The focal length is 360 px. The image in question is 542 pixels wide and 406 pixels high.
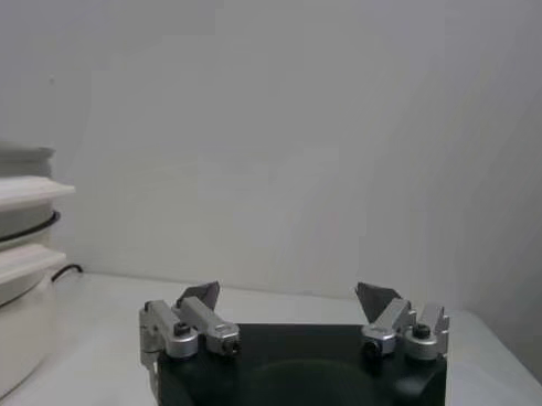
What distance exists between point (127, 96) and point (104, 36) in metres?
0.099

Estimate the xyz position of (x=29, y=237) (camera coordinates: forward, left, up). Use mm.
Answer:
(316, 212, -31)

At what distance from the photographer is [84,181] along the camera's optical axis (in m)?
0.619

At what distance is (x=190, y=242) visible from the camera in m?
0.608

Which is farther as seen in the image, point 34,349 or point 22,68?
point 22,68

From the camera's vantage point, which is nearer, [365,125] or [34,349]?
[34,349]

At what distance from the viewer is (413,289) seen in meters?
0.567

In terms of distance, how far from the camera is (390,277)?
0.570 m

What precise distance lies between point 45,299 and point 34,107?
0.400 m

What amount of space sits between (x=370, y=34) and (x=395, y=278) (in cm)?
36.9

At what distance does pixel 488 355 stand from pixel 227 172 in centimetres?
43.5

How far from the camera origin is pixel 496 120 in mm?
513

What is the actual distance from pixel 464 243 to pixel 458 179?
9.8cm

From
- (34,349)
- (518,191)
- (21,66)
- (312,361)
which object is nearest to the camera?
(312,361)

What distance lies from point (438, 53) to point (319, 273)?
0.371 metres

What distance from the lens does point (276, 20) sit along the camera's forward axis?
1.760 feet

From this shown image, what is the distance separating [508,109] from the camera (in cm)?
50.9

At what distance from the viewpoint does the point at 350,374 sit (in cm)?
12.7

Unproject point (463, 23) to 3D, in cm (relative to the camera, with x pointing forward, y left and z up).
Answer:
(50.1, -26.9, 25.0)

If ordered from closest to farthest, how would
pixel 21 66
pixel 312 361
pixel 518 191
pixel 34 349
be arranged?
pixel 312 361
pixel 34 349
pixel 518 191
pixel 21 66

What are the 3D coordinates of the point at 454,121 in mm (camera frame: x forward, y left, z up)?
(522, -266, 118)

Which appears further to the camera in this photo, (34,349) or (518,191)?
(518,191)

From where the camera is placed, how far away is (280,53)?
0.543 metres
